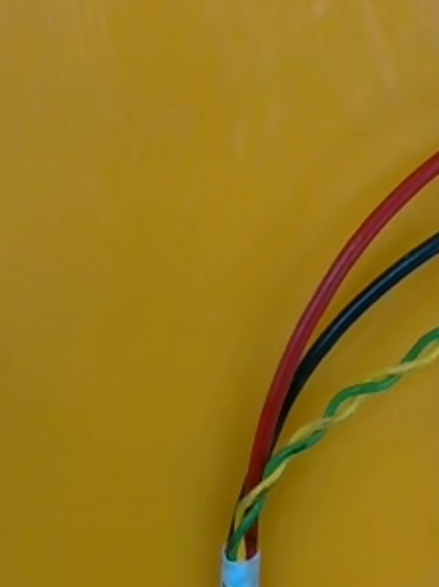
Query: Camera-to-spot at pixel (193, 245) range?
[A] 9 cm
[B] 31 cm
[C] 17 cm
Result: [A] 9 cm
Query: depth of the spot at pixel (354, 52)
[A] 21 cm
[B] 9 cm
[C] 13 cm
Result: [B] 9 cm
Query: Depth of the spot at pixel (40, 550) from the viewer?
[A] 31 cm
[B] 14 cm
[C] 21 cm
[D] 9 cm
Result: [D] 9 cm
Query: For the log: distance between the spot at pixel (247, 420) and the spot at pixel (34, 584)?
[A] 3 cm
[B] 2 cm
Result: [A] 3 cm
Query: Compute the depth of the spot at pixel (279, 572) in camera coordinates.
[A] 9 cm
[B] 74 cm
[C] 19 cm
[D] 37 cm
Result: [A] 9 cm
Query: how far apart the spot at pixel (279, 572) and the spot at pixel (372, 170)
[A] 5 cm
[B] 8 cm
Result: [A] 5 cm
